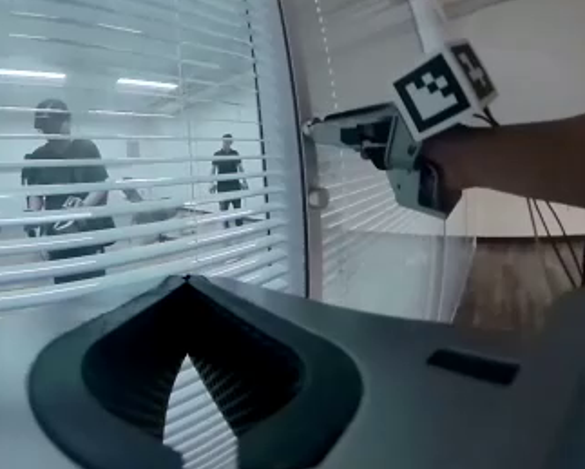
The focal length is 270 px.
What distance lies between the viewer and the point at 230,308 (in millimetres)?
85

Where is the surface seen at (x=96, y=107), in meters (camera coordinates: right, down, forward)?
(-0.145, -0.092, 0.154)

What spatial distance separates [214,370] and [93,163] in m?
0.169

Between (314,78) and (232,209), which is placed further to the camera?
(314,78)

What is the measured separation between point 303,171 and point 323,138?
5.5 cm

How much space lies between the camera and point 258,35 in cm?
28.5

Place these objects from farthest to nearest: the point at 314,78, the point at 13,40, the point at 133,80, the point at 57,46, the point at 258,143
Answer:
1. the point at 314,78
2. the point at 258,143
3. the point at 133,80
4. the point at 57,46
5. the point at 13,40

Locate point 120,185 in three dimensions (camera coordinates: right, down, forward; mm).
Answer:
(-133, -33, 185)

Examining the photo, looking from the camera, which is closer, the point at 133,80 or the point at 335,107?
the point at 133,80

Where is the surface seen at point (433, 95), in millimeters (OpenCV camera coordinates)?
(124, -104, 213)

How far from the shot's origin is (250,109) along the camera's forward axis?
0.288m

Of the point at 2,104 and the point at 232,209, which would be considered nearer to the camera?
the point at 2,104

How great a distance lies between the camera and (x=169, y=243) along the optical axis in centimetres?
23.0

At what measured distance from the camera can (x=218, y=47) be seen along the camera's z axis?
23.9cm

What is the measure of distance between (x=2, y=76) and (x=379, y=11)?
0.895m

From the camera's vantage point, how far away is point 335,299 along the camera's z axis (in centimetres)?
48.3

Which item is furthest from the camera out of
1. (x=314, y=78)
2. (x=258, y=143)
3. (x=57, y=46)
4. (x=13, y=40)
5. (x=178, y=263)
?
(x=314, y=78)

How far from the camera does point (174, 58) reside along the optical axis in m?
0.200

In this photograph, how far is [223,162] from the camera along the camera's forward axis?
267mm

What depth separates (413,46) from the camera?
0.893 m

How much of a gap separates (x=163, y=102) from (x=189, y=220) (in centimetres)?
11.3

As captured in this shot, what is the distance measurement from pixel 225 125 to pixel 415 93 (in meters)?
0.181

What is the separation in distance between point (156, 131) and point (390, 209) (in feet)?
1.832
